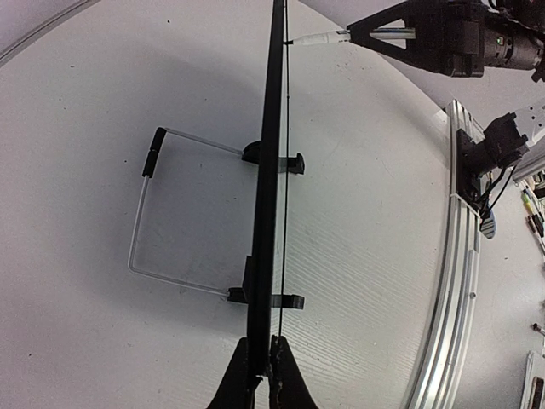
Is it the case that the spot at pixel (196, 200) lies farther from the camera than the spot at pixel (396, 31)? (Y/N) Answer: Y
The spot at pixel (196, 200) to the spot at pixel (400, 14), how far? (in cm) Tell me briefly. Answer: My estimate is 25.8 centimetres.
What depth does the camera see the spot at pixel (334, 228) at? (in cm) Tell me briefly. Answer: 33.8 centimetres, roughly.
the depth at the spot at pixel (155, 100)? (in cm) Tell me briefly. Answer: Estimated at 31.9 centimetres.
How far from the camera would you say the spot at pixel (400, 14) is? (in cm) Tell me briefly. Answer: The camera is 18.1 centimetres from the spot at pixel (400, 14).
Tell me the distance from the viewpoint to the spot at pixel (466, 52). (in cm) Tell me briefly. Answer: The depth is 16.3 centimetres.
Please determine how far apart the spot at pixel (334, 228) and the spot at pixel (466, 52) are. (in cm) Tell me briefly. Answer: That's roughly 23.8 centimetres.
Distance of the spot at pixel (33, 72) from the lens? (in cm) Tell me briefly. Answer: That's 27.1 centimetres.
